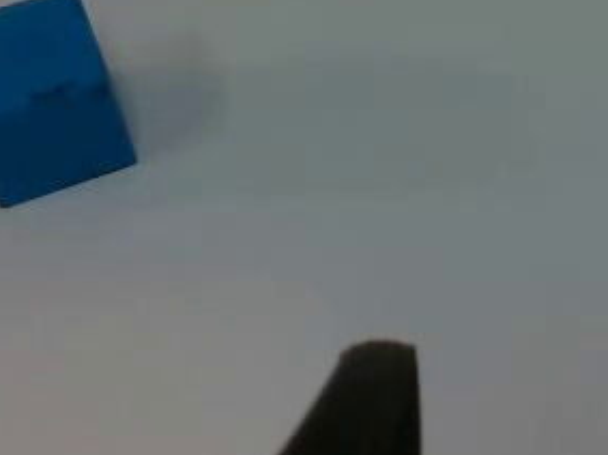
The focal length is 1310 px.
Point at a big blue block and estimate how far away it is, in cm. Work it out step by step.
Location: (35, 93)
Edge pixels: (2, 7), (63, 190)
Span in pixels = √((63 − 2)² + (190 − 7)²) = 193 px
Physical span ≈ 6.8 cm
Distance = focal length × physical span / span in pixels = 1310 × 6.8 / 193 = 46.2 cm
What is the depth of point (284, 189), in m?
0.47
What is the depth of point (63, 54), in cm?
44.6
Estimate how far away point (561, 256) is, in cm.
44.9
